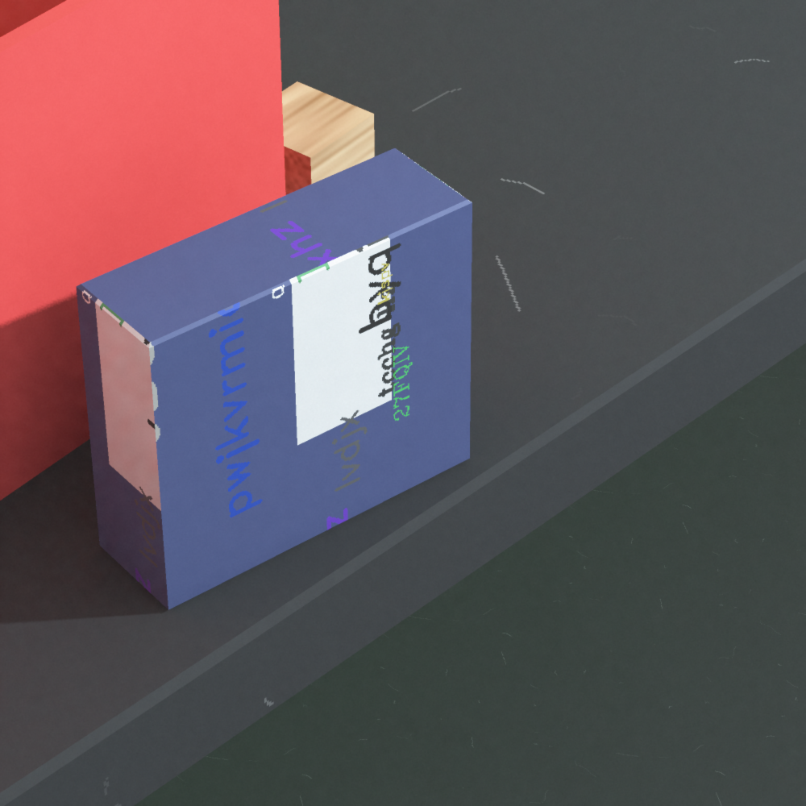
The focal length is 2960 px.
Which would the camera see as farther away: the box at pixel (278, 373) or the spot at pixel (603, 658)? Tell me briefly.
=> That would be the spot at pixel (603, 658).
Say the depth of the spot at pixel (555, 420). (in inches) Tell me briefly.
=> Its depth is about 29.3 inches.
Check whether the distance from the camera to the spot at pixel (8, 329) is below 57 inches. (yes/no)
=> Yes.
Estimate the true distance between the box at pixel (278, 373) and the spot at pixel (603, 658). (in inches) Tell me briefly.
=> Estimated: 42.8 inches.
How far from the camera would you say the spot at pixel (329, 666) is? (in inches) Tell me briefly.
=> The depth is 28.1 inches.
